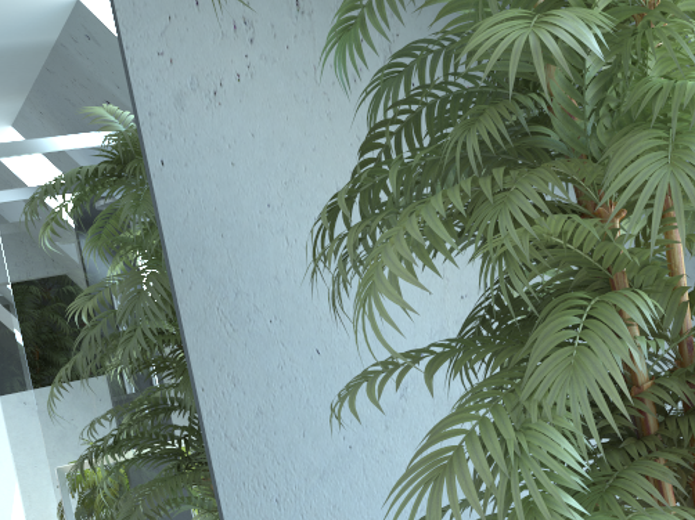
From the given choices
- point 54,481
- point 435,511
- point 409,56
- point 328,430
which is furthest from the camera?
point 328,430

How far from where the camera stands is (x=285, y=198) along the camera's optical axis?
2.75 m

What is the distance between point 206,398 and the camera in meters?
2.61

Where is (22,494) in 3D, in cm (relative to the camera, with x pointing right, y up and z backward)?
(-65, -47, -245)

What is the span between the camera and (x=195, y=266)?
8.68ft

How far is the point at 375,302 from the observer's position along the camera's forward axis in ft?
4.77

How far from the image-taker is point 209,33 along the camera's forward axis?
8.97ft

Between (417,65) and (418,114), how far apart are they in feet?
0.27

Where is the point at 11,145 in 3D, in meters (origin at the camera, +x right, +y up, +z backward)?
(-0.68, 0.23, -2.55)

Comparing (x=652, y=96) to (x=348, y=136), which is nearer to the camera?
(x=652, y=96)

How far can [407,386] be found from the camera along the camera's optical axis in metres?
2.79

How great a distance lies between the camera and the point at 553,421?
58.5 inches

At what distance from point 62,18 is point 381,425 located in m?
1.11

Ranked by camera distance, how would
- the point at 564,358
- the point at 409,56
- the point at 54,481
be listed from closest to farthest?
1. the point at 564,358
2. the point at 409,56
3. the point at 54,481

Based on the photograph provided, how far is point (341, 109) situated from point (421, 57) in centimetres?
78

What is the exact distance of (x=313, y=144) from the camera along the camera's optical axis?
2792 mm

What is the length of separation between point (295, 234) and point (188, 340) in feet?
1.13

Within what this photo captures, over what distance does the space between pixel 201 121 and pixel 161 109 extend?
0.09m

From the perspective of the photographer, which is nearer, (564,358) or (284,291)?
(564,358)

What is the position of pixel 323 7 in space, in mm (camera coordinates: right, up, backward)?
(-54, 572, -2851)

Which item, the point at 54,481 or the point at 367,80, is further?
the point at 367,80

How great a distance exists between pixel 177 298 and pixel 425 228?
108 centimetres

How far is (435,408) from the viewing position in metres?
2.81
